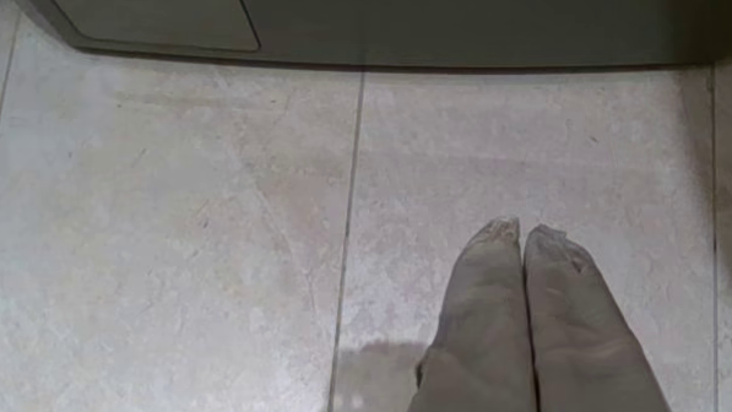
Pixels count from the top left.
The distance from the camera to point (157, 194) is 75.4 centimetres.
In the real scene, point (563, 71) and point (681, 256) are separated by 20.4 centimetres, point to point.
The depth of point (282, 222) is 73.8 centimetres.
